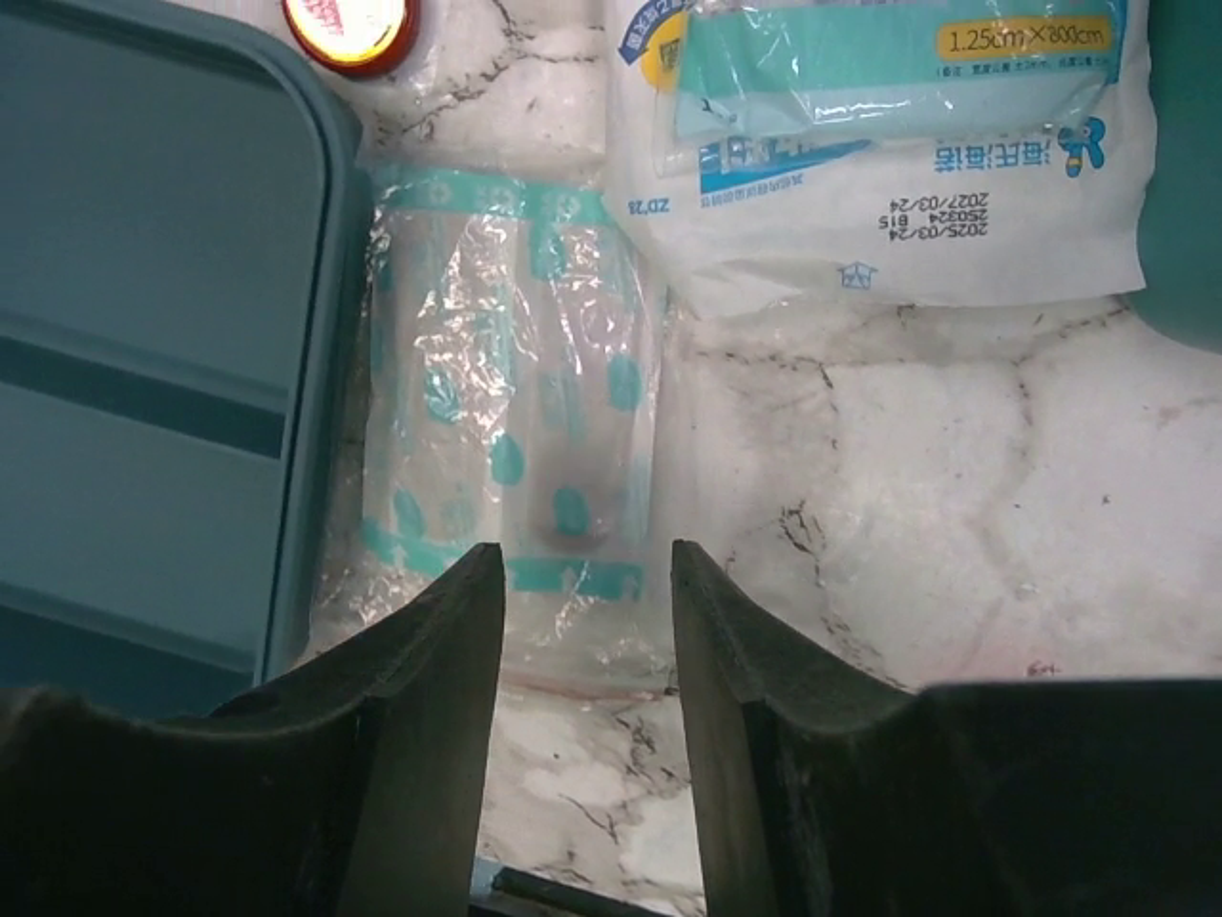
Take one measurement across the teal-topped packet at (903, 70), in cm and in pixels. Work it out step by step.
Real size ≈ 7.2 cm
Edge pixels: (680, 70), (1117, 70)
Size in pixels = 1117 − 680 = 437 px
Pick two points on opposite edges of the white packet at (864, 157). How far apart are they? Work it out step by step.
Real size ≈ 9.4 cm
Edge pixels: (610, 157), (1152, 157)
Size in pixels = 1152 − 610 = 542 px
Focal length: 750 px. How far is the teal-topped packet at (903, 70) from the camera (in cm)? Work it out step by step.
Depth = focal length × real size ÷ size in pixels = 750 × 7.2 ÷ 437 = 12.4 cm
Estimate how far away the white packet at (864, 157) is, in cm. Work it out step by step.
Depth = focal length × real size ÷ size in pixels = 750 × 9.4 ÷ 542 = 13.0 cm
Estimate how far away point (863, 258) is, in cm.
13.8
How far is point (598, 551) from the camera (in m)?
0.179
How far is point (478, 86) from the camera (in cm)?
15.3
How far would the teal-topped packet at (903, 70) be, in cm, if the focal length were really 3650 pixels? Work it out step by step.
Depth = focal length × real size ÷ size in pixels = 3650 × 7.2 ÷ 437 = 60.1 cm
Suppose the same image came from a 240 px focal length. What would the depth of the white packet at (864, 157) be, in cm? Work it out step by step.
Depth = focal length × real size ÷ size in pixels = 240 × 9.4 ÷ 542 = 4.2 cm
